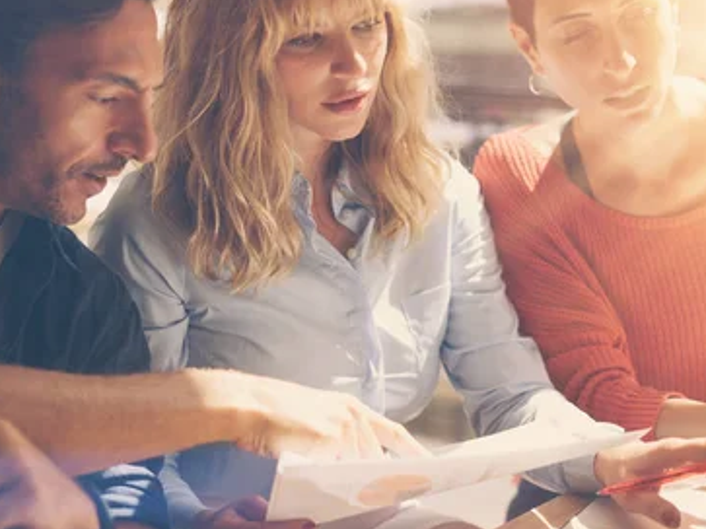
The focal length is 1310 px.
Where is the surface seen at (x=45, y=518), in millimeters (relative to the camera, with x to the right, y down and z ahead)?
(-274, 226, 1159)

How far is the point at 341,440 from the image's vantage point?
129 cm

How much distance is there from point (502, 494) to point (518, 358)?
22 centimetres

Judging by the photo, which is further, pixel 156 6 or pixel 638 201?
pixel 638 201

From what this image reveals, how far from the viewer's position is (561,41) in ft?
5.72

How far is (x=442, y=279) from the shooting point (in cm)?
168

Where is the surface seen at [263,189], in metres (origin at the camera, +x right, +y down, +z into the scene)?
(-0.11, -0.09, 1.55)

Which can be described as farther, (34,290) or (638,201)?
(638,201)

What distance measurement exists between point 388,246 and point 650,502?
20.0 inches

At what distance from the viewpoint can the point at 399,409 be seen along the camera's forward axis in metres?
1.68

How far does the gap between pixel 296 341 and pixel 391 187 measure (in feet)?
0.74

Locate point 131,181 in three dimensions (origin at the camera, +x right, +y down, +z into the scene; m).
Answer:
(-0.26, -0.10, 1.52)

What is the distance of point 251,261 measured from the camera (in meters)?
1.53

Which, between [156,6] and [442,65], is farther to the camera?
[442,65]

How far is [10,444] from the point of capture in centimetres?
113

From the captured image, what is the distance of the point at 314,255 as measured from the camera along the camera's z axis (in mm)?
1609

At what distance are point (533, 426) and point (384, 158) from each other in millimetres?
403

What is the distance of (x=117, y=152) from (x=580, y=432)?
1.81ft

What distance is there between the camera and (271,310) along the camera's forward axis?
1.59 metres

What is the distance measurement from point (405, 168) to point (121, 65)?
46cm

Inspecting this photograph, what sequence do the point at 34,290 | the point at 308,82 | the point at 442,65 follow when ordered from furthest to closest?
the point at 442,65 → the point at 308,82 → the point at 34,290

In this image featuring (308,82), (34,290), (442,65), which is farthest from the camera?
(442,65)

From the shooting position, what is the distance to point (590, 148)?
178 centimetres
